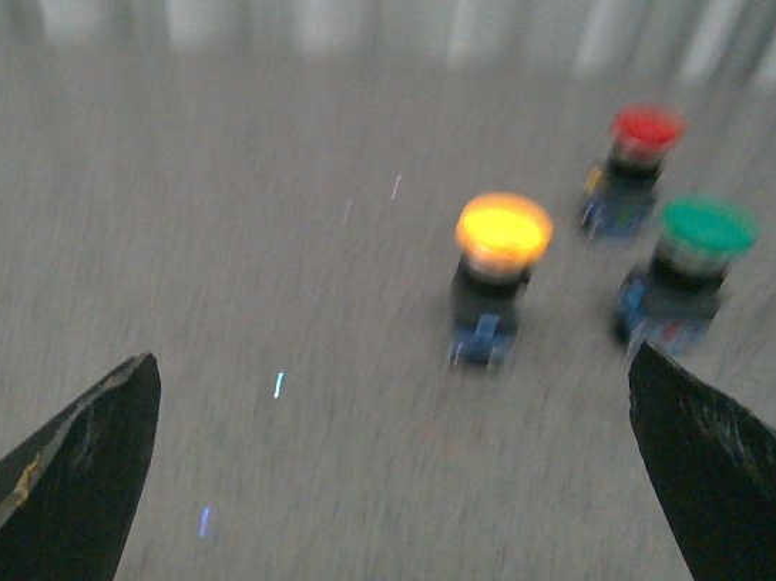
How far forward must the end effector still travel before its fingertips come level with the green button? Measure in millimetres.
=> about 139 millimeters
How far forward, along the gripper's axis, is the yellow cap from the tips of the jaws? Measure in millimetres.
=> about 132 millimeters
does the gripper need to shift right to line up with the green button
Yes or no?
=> yes
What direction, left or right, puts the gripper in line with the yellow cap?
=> right
